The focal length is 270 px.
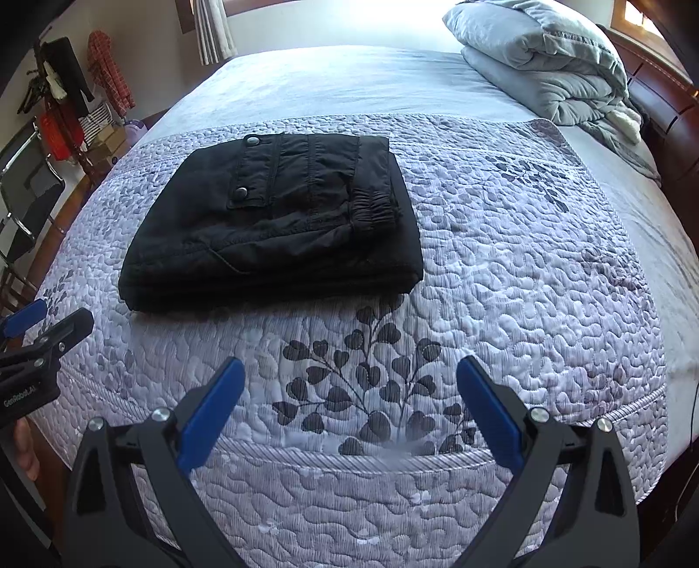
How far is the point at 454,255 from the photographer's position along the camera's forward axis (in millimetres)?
291

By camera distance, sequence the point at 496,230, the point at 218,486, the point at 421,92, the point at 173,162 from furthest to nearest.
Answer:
the point at 421,92, the point at 173,162, the point at 496,230, the point at 218,486

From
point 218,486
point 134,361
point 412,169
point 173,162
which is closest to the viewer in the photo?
point 218,486

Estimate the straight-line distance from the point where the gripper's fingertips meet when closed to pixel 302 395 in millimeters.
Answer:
123

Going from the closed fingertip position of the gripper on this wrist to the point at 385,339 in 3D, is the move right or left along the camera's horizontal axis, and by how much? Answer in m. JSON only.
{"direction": "right", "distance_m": 0.031}

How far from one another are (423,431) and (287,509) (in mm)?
145

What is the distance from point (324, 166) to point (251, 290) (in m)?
0.144

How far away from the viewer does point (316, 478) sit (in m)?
0.191

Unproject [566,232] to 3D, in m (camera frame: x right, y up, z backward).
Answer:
(0.329, 0.084, -0.307)

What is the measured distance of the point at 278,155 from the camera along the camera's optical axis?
0.882 feet

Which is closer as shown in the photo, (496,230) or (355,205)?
(355,205)

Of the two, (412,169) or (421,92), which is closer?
(412,169)

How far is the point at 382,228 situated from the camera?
225mm

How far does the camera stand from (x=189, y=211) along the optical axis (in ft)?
0.815

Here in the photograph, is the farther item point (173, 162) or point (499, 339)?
point (173, 162)

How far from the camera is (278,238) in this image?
22.0 centimetres

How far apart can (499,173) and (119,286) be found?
57.6 centimetres

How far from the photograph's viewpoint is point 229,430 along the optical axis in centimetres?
21.0

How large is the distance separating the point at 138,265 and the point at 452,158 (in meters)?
0.488

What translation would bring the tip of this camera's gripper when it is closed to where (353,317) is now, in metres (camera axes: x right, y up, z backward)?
(0.001, 0.007, -0.133)

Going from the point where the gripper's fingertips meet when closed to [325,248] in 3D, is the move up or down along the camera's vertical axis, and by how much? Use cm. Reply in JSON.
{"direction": "up", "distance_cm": 6.9}

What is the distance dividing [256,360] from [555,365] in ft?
1.022

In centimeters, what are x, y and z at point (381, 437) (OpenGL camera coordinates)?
(2.7, -13.1, -20.8)

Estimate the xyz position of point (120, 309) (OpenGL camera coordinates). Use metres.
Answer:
(-0.315, -0.031, -0.264)

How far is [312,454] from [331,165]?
0.278m

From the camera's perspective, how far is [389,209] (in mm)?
225

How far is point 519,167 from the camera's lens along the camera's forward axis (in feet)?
1.306
